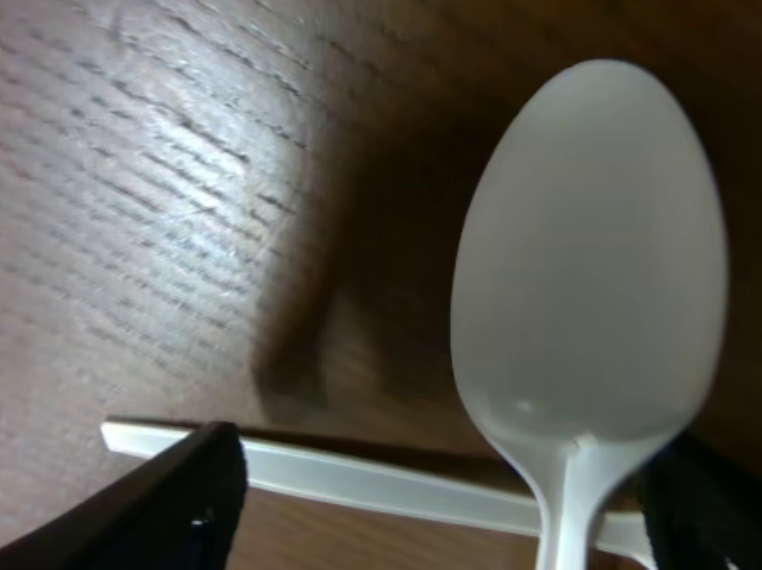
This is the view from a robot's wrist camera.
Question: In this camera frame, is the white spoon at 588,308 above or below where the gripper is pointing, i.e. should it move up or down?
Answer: up

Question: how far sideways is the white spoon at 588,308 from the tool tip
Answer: right 21 mm

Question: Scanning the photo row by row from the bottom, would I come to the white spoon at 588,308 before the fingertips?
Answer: no

